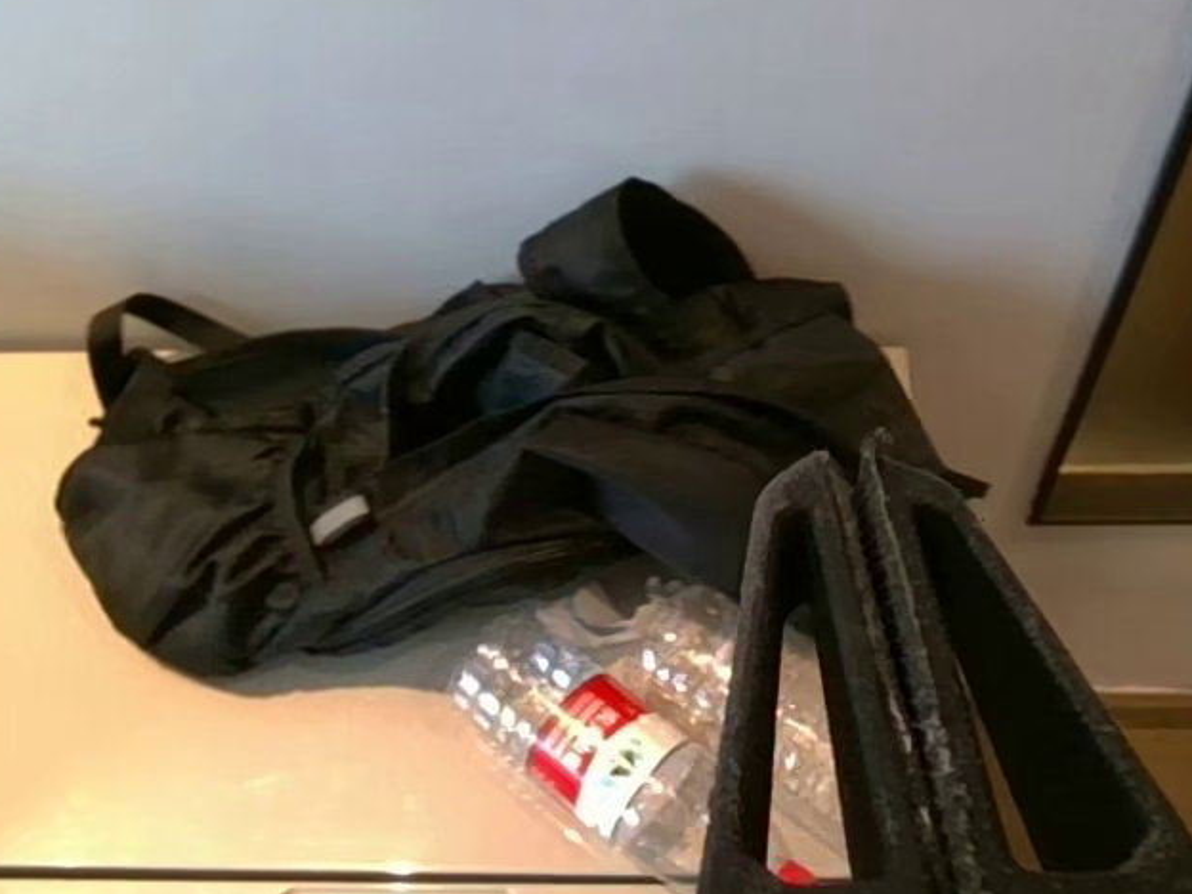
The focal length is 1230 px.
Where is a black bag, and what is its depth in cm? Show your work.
Pixel: (340, 482)
Edge pixels: (66, 532), (869, 342)
Size in the image = sqrt((869 - 66)**2 + (532 - 342)**2) = 825 px
True size ~ 43.8 cm
Distance = focal length * true size / size in the image = 1230 * 43.8 / 825 = 65.3 cm
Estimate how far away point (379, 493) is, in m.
0.62
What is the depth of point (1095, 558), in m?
1.06
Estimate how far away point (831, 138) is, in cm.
63.3
